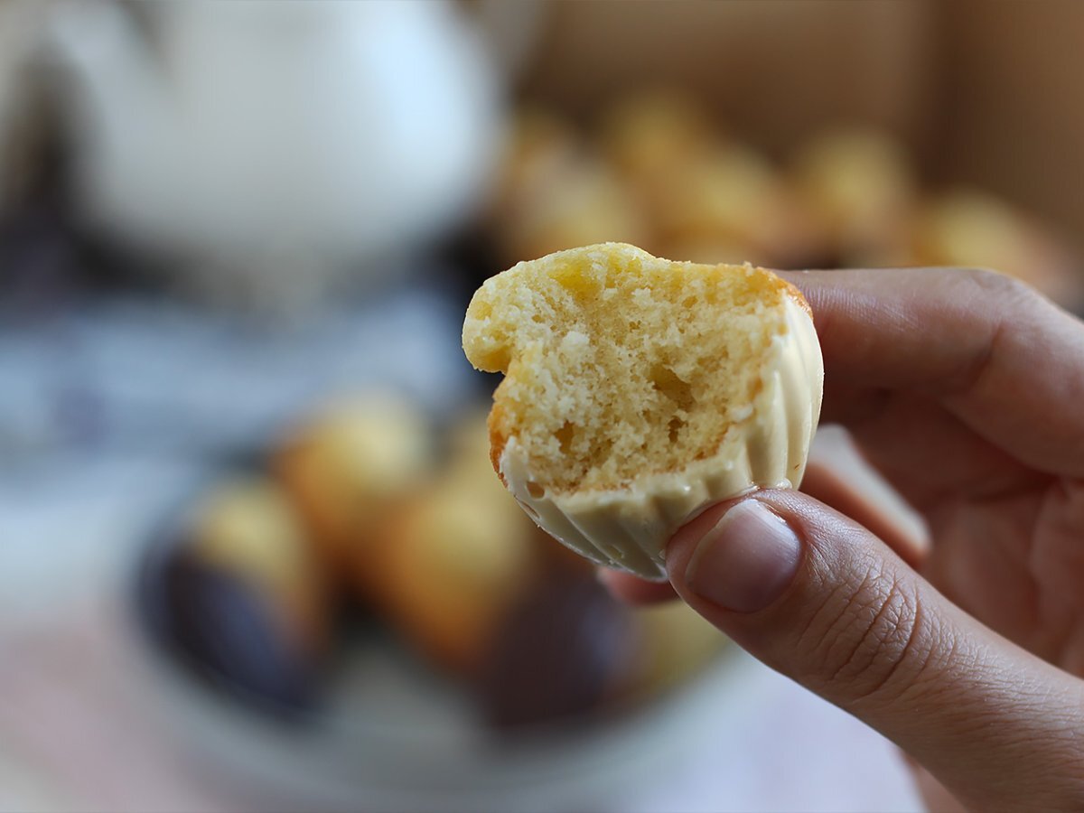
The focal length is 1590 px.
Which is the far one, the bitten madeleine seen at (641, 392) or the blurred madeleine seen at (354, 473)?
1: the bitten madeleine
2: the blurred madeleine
2
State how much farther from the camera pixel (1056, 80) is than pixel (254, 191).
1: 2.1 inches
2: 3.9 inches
2
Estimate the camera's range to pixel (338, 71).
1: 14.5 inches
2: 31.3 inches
1
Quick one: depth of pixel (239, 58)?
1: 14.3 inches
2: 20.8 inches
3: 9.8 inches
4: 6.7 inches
1
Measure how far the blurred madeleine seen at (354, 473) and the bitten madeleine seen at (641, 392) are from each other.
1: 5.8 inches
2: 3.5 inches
1
